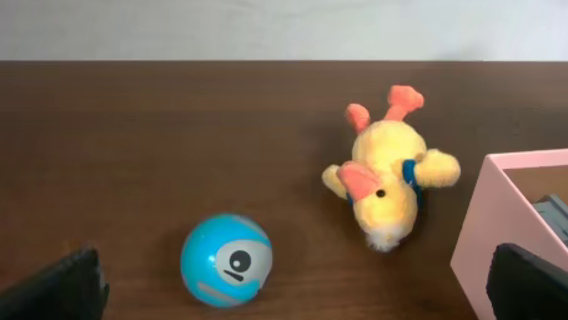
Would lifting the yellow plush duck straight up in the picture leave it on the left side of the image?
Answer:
no
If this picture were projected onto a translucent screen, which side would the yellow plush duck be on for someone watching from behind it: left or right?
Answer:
left
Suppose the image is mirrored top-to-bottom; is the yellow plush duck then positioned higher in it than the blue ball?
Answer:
no
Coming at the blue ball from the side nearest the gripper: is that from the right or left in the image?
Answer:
right
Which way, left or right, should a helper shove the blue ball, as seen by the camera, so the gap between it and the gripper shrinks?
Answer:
right
